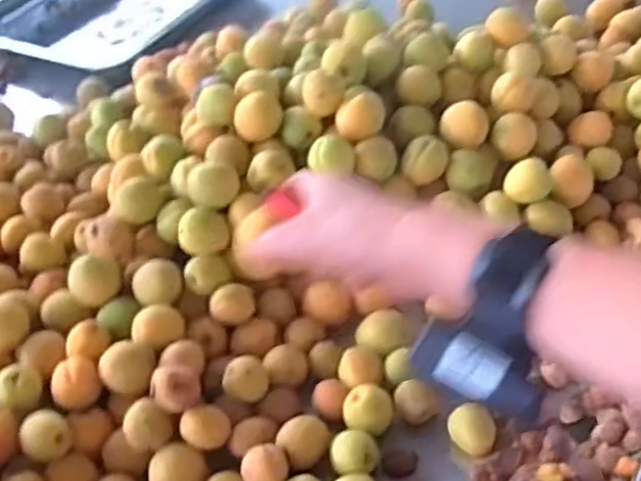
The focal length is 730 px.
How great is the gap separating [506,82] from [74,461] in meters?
0.501

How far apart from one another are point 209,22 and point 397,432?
2.349 ft

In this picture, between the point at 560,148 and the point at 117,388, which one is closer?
the point at 117,388

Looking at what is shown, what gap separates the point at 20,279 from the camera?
718 mm

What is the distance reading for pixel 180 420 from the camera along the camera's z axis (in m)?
0.560

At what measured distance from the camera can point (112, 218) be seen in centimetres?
68.0

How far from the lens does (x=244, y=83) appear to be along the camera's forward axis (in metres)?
0.709

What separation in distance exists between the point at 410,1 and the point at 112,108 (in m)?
0.421

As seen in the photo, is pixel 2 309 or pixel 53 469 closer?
pixel 53 469

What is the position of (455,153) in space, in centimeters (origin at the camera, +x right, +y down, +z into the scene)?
(12.7, -8.1, 67.9)

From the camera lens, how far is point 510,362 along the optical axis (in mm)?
350

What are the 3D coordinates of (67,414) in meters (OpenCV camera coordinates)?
(-0.197, 0.137, 0.590)

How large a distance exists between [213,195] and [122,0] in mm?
678

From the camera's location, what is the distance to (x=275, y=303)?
0.655 m

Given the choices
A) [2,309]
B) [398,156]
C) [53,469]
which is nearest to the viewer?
[53,469]

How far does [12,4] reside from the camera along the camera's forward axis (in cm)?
115.2

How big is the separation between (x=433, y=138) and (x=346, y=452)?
0.965ft

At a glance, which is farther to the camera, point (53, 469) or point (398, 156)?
point (398, 156)

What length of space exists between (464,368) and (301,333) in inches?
11.38

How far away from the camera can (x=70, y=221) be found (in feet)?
2.395

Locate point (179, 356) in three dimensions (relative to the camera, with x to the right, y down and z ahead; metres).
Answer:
(-0.110, 0.092, 0.583)

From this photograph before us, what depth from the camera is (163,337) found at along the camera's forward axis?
608 millimetres

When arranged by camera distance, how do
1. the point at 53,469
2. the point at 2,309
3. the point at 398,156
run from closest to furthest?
1. the point at 53,469
2. the point at 2,309
3. the point at 398,156
